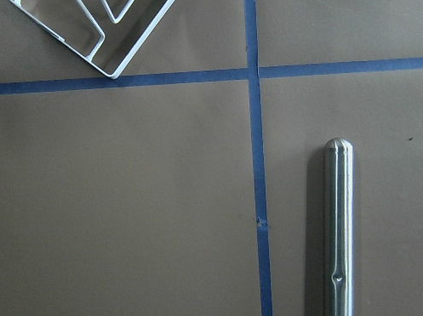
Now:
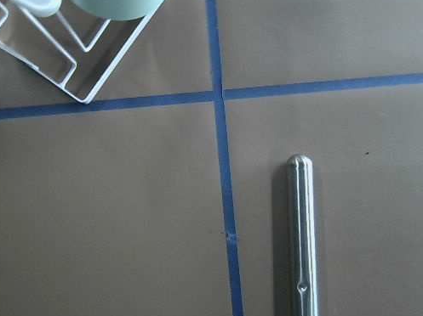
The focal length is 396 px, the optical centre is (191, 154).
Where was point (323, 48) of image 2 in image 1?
[368, 25]
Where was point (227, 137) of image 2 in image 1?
[261, 118]
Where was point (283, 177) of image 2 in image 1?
[320, 162]
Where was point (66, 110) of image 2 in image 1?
[93, 85]
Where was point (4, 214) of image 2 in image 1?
[27, 192]
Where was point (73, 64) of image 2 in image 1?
[101, 37]
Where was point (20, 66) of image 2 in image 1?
[45, 38]
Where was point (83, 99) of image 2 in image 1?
[111, 74]
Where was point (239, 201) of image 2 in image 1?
[272, 186]
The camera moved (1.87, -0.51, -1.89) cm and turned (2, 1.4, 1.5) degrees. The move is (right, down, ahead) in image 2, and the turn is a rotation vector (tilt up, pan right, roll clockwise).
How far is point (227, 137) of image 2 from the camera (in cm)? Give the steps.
Same point in image 1: (261, 118)
Lens distortion: small
Without the rotation = (261, 118) rotated by (-2, -1.4, -1.5) degrees = (250, 130)
Shift in x = 250 - 227 = 23 px
Pixels from centre = 250 - 191 = 59 px
Depth = (focal length × move right - pixels from centre × move ahead) / shift = (396 × 1.87 - 59 × (-1.89)) / 23 = (740.52 - (-111.51)) / 23 = 852.03 / 23 = 37.0 cm
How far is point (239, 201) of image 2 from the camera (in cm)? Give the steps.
Same point in image 1: (272, 186)
Lens distortion: small
Without the rotation = (272, 186) rotated by (-2, -1.4, -1.5) degrees = (263, 198)
Shift in x = 263 - 239 = 24 px
Pixels from centre = 263 - 191 = 72 px
Depth = (focal length × move right - pixels from centre × move ahead) / shift = (396 × 1.87 - 72 × (-1.89)) / 24 = (740.52 - (-136.08)) / 24 = 876.6 / 24 = 36.5 cm
